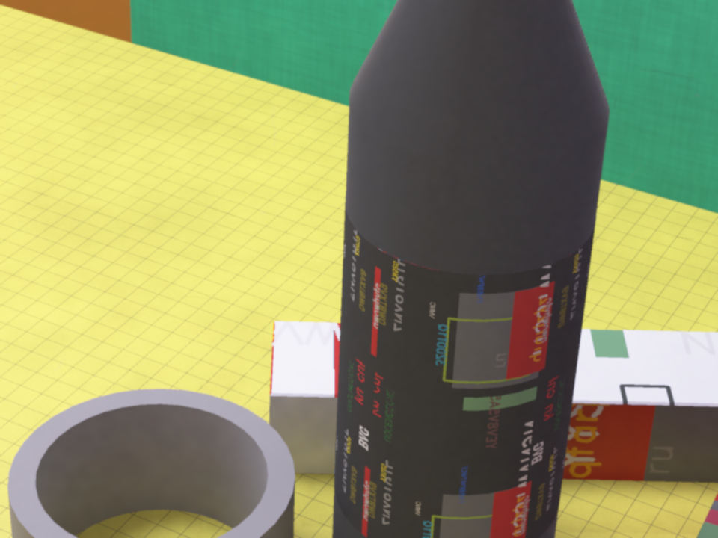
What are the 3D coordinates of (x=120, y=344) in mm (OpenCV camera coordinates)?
(-97, 31, 736)

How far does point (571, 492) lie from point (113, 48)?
0.411 m

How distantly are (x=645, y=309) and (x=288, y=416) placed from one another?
0.191m

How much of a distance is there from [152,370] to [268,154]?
0.182m

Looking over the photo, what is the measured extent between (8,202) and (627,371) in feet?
1.018

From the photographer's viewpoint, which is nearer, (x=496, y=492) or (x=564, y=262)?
(x=564, y=262)

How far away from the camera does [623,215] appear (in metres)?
0.837

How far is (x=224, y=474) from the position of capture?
0.635 meters

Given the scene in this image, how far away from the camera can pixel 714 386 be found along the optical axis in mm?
665

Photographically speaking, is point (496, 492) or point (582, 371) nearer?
point (496, 492)

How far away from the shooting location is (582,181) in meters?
0.514

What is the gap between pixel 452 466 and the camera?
1.818 ft

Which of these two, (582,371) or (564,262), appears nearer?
(564,262)

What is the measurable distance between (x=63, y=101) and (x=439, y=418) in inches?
16.67

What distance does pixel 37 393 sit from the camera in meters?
0.707

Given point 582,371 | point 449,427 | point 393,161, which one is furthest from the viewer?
point 582,371

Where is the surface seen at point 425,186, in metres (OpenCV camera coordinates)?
(0.018, -0.023, 0.504)

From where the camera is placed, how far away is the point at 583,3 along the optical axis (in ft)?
3.567

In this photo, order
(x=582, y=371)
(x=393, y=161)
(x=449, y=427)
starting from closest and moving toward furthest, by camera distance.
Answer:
1. (x=393, y=161)
2. (x=449, y=427)
3. (x=582, y=371)

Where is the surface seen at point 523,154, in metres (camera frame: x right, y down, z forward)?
(0.045, -0.032, 0.497)

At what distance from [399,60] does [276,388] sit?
0.187 metres

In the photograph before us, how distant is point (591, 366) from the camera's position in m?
0.673

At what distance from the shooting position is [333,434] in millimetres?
661
